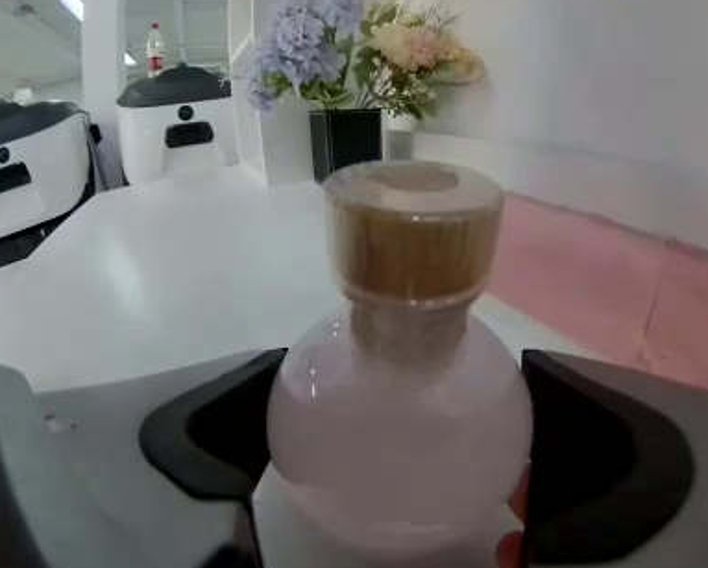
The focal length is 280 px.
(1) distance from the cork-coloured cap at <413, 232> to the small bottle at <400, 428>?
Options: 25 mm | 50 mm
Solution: 50 mm
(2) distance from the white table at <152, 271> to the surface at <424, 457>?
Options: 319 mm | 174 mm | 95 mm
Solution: 319 mm
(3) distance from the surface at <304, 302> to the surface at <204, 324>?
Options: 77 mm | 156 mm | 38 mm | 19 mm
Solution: 77 mm
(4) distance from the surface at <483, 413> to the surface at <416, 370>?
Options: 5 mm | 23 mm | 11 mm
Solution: 23 mm
